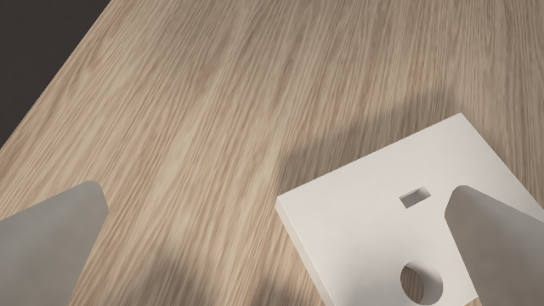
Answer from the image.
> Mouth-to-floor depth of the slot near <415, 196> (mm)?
~12 mm
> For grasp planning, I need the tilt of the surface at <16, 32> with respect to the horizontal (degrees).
~90°
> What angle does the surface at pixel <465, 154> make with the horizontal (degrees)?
~0°
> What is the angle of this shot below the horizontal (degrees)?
~63°
